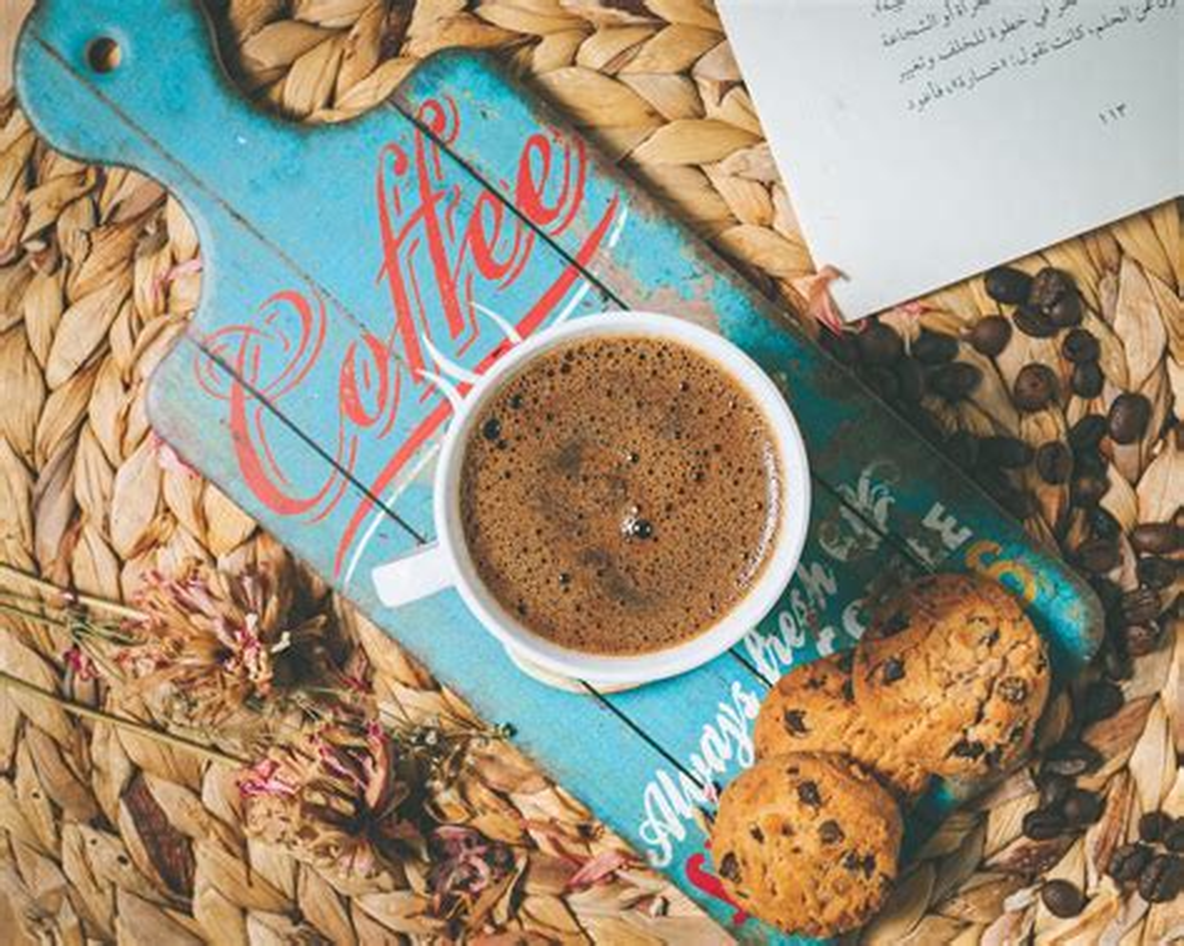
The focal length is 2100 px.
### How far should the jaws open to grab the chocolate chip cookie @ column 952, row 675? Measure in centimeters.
4.7cm

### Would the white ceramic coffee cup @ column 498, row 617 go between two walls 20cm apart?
yes

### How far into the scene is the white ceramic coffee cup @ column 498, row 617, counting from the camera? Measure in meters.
0.465m

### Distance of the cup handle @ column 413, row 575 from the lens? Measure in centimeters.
48.5cm

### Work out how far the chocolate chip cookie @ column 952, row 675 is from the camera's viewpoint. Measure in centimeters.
47.6cm

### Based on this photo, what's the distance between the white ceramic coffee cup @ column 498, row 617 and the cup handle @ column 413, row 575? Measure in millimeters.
30mm

